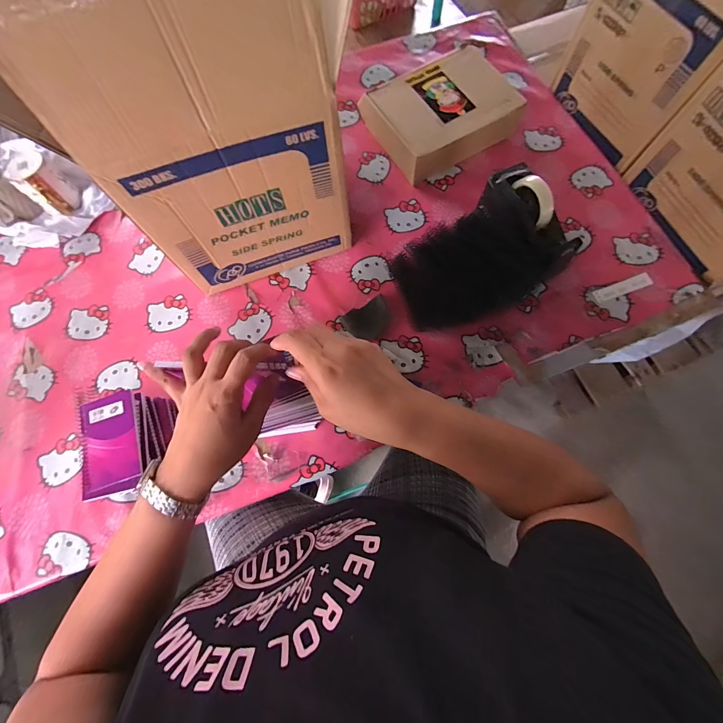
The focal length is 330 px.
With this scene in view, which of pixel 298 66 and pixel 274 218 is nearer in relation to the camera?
pixel 298 66

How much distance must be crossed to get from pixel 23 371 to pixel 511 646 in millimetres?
844

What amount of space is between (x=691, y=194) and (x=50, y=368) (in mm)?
1200

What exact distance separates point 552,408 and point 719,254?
759 millimetres

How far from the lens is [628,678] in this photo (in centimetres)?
15.7

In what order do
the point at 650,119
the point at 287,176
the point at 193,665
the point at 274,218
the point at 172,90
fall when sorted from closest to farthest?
1. the point at 193,665
2. the point at 172,90
3. the point at 287,176
4. the point at 274,218
5. the point at 650,119

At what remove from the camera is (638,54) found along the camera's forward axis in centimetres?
58.9

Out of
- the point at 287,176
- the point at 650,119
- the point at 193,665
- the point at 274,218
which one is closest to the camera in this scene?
the point at 193,665

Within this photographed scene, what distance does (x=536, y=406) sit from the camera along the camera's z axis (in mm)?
1244

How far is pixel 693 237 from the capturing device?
602 millimetres

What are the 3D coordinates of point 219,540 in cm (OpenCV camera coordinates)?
(-25.2, 31.8, 58.8)

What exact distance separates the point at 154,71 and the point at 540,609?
21.91 inches

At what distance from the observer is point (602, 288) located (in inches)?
24.63

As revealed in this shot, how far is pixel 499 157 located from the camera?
721 millimetres

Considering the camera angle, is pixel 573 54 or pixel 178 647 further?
pixel 573 54

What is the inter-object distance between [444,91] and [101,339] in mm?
843

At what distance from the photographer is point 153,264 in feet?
2.223

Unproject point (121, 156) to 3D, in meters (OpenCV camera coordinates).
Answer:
(-0.274, -0.234, 0.379)

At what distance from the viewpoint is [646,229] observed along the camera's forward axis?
0.647 metres

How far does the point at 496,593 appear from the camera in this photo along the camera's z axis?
0.218m

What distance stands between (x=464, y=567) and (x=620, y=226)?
728 mm

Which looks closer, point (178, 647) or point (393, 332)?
point (178, 647)

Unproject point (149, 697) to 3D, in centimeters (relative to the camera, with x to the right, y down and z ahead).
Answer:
(-14.3, 22.6, 22.3)
